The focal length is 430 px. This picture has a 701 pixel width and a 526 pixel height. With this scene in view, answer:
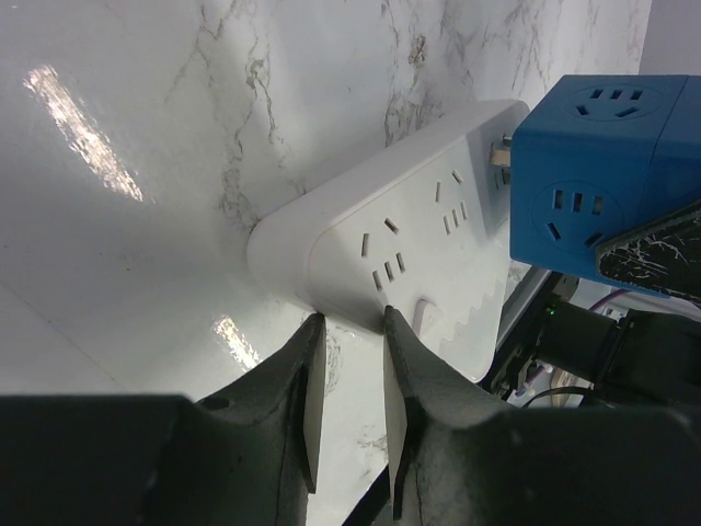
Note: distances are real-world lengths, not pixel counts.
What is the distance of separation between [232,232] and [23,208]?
0.055 m

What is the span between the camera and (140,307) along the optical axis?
0.123m

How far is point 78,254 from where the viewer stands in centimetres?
10.6

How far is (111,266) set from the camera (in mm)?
113

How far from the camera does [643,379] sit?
32.7 centimetres

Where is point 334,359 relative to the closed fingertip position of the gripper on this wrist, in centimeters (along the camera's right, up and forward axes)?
(-0.9, -2.6, 5.2)

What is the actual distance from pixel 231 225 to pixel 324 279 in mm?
36

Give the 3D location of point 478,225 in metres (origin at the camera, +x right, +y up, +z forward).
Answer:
(0.053, 0.017, 0.186)

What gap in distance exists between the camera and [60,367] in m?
0.112

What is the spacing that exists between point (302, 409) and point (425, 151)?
0.107 m

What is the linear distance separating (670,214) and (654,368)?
0.261 m

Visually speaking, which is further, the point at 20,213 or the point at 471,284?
the point at 471,284

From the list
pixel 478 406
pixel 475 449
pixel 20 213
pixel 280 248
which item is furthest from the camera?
pixel 280 248

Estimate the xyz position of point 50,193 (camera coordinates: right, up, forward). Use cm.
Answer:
(-7.0, 1.6, 9.8)

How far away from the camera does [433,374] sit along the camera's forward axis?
0.089 metres

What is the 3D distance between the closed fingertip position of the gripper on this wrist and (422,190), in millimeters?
52

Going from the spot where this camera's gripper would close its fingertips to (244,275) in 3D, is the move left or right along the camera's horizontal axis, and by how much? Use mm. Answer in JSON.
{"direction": "left", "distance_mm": 37}

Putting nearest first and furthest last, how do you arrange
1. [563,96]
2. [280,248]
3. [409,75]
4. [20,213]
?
[20,213] → [280,248] → [563,96] → [409,75]

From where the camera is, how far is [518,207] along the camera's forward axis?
0.524 feet

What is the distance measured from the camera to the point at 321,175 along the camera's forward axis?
15.9 centimetres

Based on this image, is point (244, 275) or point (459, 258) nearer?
point (244, 275)

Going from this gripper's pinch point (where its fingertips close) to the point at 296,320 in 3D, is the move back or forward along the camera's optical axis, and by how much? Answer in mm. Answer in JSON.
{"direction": "forward", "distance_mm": 24}

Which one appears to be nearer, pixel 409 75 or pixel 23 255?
pixel 23 255

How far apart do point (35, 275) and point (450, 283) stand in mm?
138

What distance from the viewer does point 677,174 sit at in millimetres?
121

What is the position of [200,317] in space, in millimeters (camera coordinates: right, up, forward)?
(-51, -17, 139)

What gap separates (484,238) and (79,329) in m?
0.156
